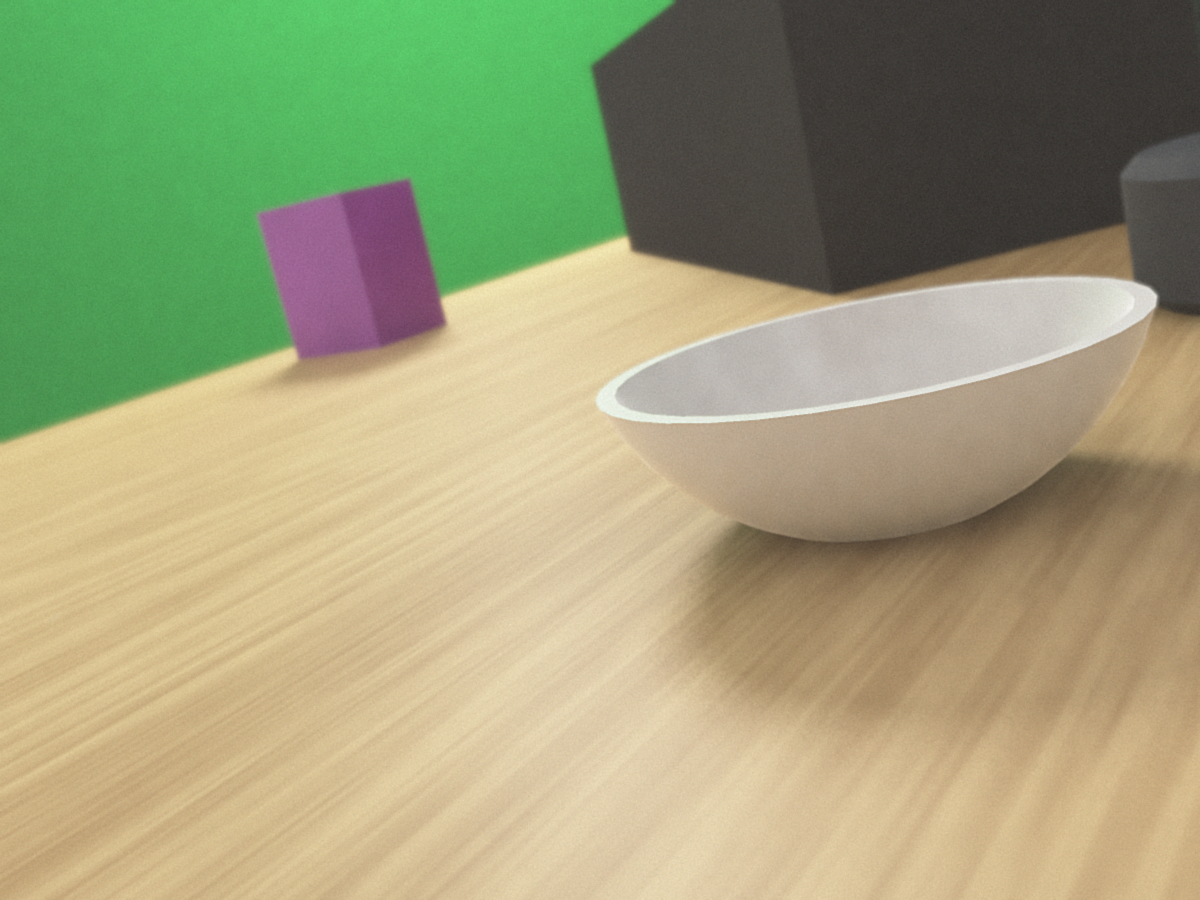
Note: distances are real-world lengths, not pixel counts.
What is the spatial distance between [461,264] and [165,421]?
7.869ft

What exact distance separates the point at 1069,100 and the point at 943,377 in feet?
0.812

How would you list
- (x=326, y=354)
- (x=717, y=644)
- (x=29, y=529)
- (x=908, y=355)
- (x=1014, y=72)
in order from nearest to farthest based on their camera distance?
1. (x=717, y=644)
2. (x=908, y=355)
3. (x=29, y=529)
4. (x=1014, y=72)
5. (x=326, y=354)

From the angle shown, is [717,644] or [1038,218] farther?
[1038,218]

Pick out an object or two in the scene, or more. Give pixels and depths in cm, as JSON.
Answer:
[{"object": "bowl", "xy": [891, 438], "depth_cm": 15.6}]

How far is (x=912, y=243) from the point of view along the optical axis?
1.388 ft

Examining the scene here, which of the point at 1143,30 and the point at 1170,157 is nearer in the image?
the point at 1170,157

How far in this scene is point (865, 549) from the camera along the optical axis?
17.9cm

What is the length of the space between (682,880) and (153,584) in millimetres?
173

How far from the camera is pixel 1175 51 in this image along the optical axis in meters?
0.424

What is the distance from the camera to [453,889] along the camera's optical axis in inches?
4.57

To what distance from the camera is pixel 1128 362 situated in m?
0.168

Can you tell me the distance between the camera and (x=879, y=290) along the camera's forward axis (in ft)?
1.353

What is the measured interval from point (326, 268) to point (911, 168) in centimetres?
29.1

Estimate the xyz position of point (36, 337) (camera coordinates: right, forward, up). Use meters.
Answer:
(-1.319, 2.892, 0.263)

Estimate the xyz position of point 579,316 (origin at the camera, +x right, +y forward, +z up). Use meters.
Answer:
(-0.009, 0.530, 0.057)

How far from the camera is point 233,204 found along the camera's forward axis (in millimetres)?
2825

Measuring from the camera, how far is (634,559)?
198 mm
